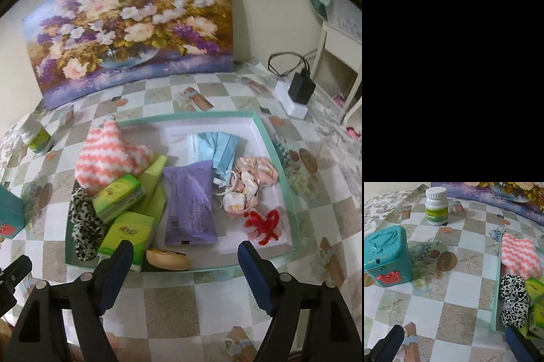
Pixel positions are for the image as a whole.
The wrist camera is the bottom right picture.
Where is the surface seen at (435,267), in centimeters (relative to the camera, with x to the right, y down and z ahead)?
(-3.8, -1.0, 24.7)

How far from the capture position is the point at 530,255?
21.0 centimetres

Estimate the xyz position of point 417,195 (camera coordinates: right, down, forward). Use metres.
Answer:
(-0.148, -0.332, 0.423)

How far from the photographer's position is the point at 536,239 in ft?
1.095

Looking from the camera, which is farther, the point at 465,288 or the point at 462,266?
the point at 462,266

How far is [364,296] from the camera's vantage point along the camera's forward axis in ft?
0.650

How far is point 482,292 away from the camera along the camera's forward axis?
223 millimetres

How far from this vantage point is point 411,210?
363 millimetres

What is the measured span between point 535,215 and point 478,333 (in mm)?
509

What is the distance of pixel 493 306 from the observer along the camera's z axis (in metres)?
0.201

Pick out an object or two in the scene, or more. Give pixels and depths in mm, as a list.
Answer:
- white pill bottle [436, 207]: 265 mm
- teal tin [386, 258]: 149 mm
- leopard-print scrunchie [513, 300]: 175 mm
- shallow teal-rimmed tray [495, 308]: 185 mm
- pink zigzag cloth [519, 254]: 219 mm

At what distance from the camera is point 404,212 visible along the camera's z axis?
354 millimetres

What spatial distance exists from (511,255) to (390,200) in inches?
21.33

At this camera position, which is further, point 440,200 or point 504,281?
point 440,200

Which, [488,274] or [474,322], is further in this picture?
[488,274]

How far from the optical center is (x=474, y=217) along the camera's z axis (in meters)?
0.352

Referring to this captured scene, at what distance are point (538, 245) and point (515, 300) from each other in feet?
0.882

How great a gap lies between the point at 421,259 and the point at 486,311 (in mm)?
167
